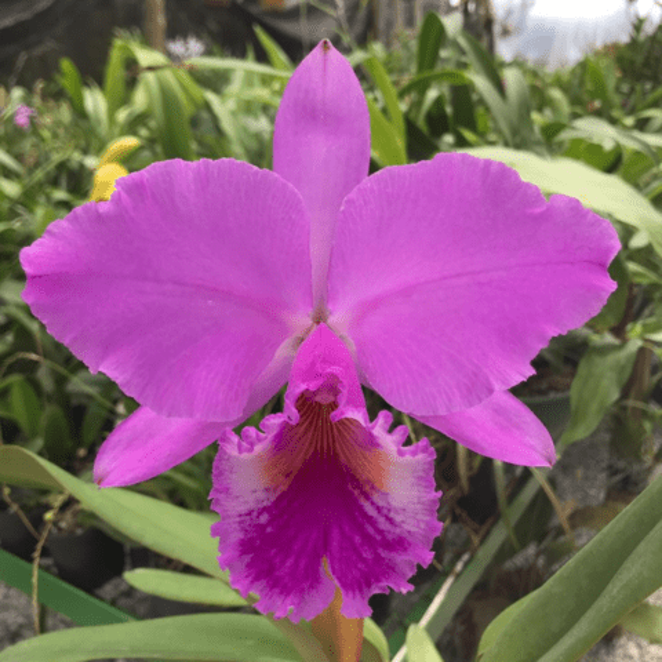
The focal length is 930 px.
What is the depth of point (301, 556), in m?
0.242
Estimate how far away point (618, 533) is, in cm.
25.9
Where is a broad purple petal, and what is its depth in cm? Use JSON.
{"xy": [323, 494], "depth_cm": 24.6}
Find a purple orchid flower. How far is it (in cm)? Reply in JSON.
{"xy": [319, 331], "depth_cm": 25.7}
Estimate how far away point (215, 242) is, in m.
0.243
